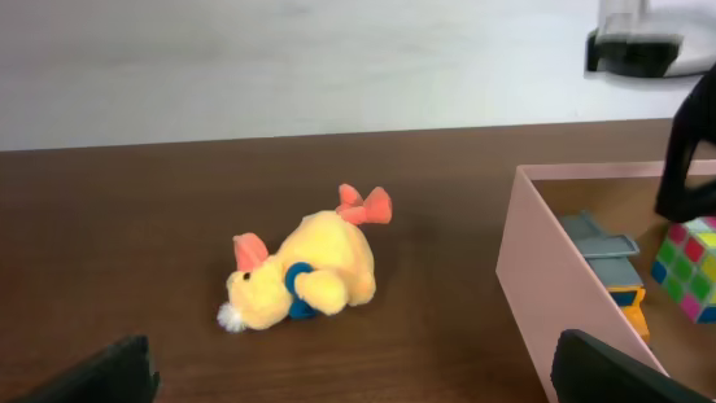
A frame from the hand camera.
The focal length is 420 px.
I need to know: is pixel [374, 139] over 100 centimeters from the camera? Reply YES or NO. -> NO
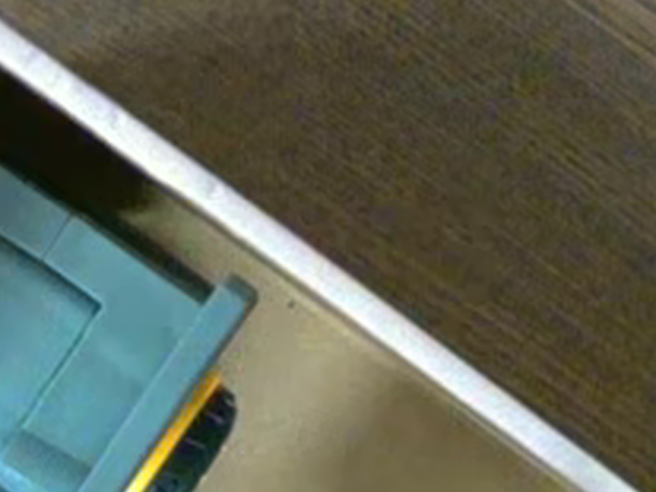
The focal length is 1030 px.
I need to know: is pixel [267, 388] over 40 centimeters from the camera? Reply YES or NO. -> NO
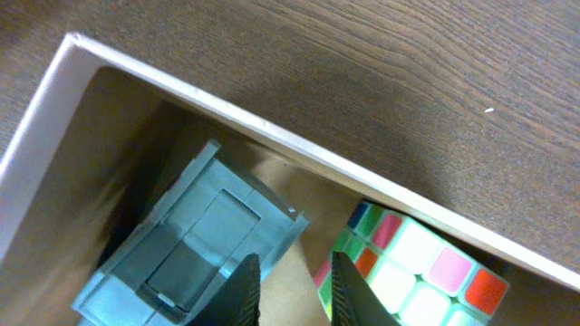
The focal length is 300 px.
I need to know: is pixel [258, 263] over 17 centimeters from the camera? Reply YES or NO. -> NO
